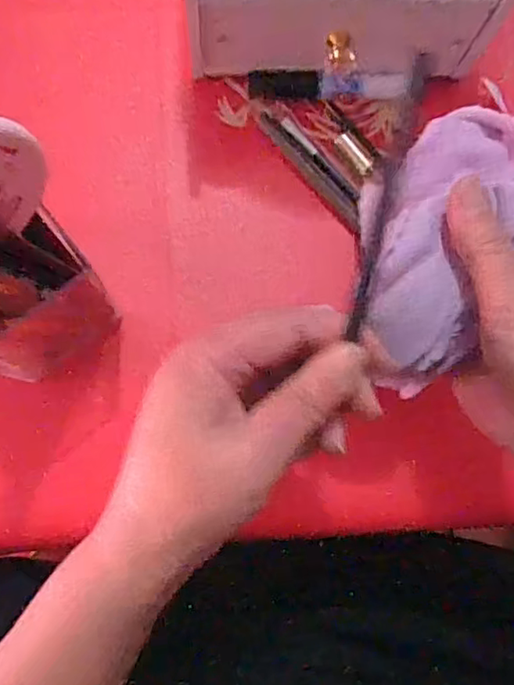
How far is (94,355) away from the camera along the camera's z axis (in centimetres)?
37.0

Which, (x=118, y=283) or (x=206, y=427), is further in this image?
(x=118, y=283)

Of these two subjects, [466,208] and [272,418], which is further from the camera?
[466,208]

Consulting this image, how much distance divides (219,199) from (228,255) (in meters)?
0.037

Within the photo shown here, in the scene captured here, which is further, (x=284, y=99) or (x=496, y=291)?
(x=284, y=99)

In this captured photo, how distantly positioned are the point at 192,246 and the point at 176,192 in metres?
0.036

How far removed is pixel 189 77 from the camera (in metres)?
0.405

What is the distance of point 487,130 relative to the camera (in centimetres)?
31.5

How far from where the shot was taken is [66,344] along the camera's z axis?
359 mm

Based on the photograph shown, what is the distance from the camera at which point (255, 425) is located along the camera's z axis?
0.234m

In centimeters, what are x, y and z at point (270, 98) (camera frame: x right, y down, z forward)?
(0.8, -15.3, 40.1)

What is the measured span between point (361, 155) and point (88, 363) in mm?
214

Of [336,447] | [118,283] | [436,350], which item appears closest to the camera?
[336,447]

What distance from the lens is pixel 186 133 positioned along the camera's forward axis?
400 mm

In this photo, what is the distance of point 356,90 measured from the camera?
40.1 cm

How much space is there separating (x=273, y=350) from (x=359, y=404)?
0.138 ft

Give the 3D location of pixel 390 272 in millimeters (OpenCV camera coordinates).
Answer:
(57, -29, 264)

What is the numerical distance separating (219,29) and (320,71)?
0.225 feet

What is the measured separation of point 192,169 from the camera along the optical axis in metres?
0.397

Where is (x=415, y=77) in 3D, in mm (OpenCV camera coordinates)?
(99, -163, 398)

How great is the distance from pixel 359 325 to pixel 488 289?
0.067 m

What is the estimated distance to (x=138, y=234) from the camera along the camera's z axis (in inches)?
15.32

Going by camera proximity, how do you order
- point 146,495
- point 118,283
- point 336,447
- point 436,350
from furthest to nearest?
point 118,283, point 436,350, point 336,447, point 146,495
